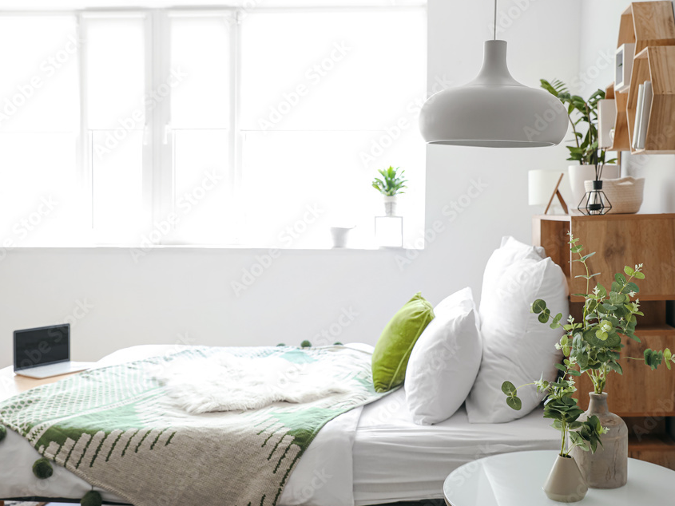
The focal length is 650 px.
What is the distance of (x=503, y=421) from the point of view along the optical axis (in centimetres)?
204

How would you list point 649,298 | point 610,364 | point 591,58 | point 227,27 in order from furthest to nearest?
point 227,27 > point 591,58 > point 649,298 > point 610,364

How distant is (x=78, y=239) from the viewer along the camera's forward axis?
14.3ft

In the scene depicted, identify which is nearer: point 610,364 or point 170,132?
point 610,364

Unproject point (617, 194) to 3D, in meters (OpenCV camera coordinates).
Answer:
(0.88, -0.19, 2.03)

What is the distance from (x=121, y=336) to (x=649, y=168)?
3.20 m

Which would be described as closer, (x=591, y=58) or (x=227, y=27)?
(x=591, y=58)

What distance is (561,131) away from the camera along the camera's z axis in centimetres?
148

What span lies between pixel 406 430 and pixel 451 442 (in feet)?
0.48

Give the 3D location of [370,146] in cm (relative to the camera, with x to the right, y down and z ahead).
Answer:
(21, -69, 416)

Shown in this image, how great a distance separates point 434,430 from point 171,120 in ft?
9.66

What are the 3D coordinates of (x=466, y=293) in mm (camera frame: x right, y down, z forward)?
(529, 165, 2639)

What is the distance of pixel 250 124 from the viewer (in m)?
4.21

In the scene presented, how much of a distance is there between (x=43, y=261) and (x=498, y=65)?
3496 millimetres

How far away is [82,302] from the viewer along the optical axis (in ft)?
13.6

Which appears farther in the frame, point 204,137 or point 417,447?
point 204,137

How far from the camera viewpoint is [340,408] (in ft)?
7.07

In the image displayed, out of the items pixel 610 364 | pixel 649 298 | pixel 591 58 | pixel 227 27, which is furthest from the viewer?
pixel 227 27

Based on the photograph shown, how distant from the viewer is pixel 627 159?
2580mm

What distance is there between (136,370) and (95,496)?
77 cm

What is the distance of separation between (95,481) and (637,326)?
1.71 m

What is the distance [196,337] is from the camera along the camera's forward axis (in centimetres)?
411

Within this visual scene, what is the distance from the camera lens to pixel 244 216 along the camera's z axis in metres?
4.23
